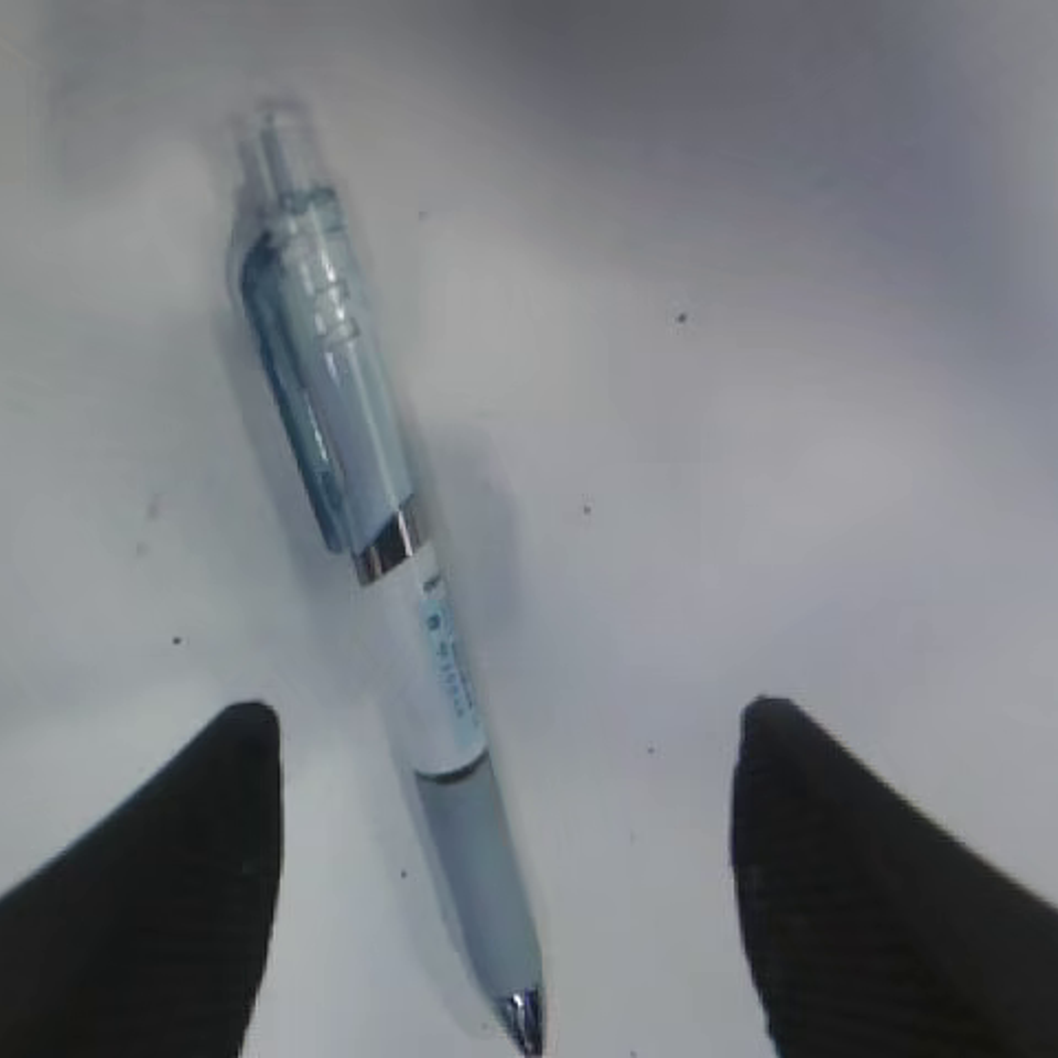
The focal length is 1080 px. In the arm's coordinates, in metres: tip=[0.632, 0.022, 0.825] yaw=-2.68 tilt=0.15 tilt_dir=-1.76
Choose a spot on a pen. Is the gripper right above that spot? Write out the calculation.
Pen: at (380, 549)
Going straight down, the gripper lands at: (481, 633)
Error right in the picture ≈ -0.014 m
Error up in the picture ≈ 0.017 m
Picture right, in the arm's axes = (cos(yaw), sin(yaw)) = (cos(-2.68), sin(-2.68)) = (-0.895, -0.445)
Picture up, in the arm's axes = (-sin(yaw), cos(yaw)) = (0.445, -0.895)
Move = error right * picture right + error up * picture up = -0.014 * (-0.895, -0.445) + 0.017 * (0.445, -0.895) = (0.020, -0.009) m
New position = tip + move = (0.632, 0.022) + (0.020, -0.009) = (0.652, 0.013) m
Length of the move = sqrt(0.020^2 + (-0.009)^2) = 0.022 m
Lined up (within 0.02 m)? 0.022 >= 0.02, so no
